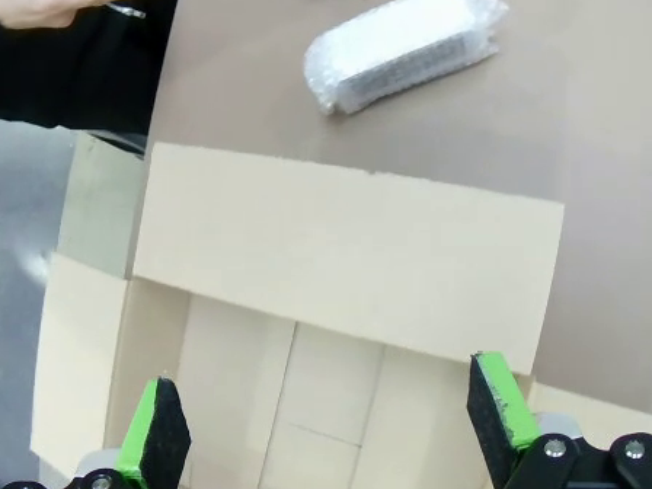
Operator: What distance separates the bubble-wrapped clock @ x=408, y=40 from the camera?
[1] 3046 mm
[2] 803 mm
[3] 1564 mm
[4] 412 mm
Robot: 4
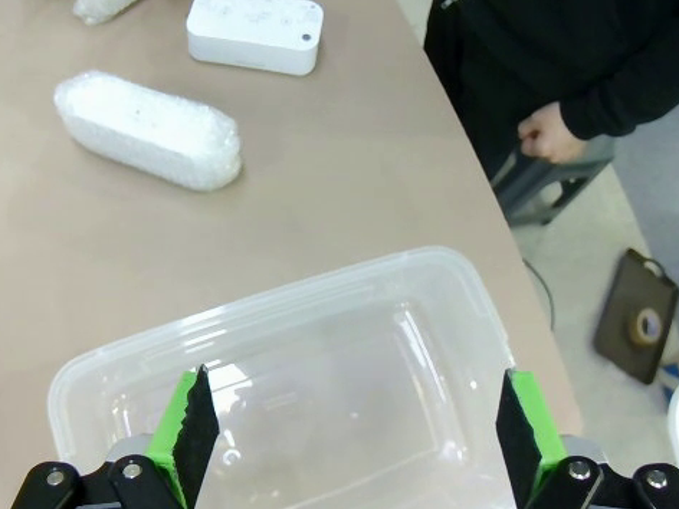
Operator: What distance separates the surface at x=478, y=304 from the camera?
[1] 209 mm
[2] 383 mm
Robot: 2
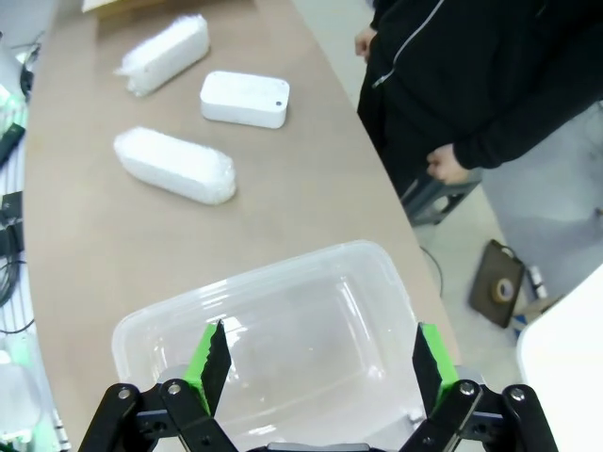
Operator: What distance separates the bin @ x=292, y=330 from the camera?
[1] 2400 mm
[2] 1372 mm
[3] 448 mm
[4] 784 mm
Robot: 3
